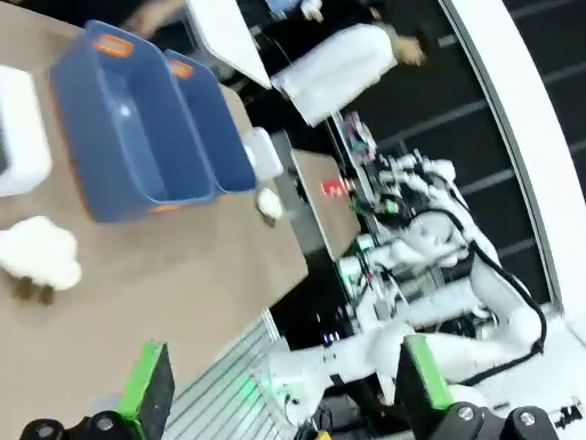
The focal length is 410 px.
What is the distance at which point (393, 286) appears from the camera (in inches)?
106.30

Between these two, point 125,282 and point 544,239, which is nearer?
point 125,282

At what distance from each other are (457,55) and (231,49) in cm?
330.5

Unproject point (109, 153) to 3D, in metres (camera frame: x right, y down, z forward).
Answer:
(-0.223, -0.082, 0.466)

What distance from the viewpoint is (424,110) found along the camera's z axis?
13.330 ft

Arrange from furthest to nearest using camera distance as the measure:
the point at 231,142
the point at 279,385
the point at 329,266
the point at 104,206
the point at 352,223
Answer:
the point at 352,223, the point at 329,266, the point at 279,385, the point at 231,142, the point at 104,206

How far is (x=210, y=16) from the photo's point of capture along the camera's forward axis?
1294 millimetres

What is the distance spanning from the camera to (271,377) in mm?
1054

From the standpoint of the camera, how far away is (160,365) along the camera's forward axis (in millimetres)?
126

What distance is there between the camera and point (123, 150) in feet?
1.505

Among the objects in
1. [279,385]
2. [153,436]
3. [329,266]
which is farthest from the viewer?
[329,266]

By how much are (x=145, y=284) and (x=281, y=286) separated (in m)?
0.483

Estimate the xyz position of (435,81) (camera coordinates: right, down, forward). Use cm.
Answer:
(147.4, -143.7, 395.8)

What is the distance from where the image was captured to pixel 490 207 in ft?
13.544

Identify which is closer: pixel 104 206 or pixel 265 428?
pixel 104 206

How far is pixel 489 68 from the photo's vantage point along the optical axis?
3.643m

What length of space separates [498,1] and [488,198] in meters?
2.096

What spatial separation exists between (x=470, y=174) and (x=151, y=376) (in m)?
4.455

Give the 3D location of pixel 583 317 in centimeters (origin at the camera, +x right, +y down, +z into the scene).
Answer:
(317.4, 102.2, 365.1)

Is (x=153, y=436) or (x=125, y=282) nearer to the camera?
(x=153, y=436)

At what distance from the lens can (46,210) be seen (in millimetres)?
427

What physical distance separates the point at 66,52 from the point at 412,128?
13.306 ft

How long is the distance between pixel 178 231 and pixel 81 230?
8.53 inches
